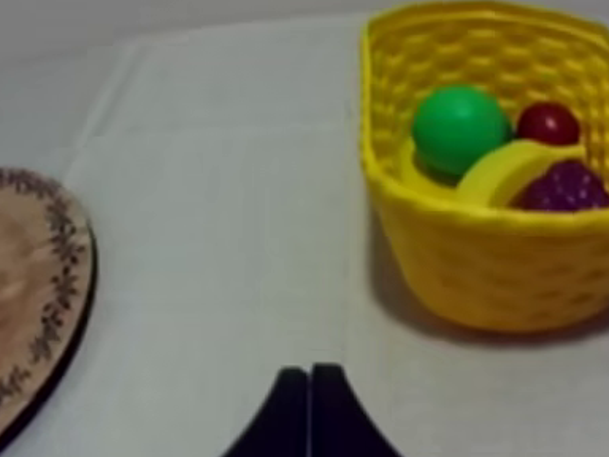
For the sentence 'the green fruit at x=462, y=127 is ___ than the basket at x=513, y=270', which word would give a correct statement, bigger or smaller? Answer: smaller
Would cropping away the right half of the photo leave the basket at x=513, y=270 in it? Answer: no
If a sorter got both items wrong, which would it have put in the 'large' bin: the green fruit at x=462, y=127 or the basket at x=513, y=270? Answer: the green fruit
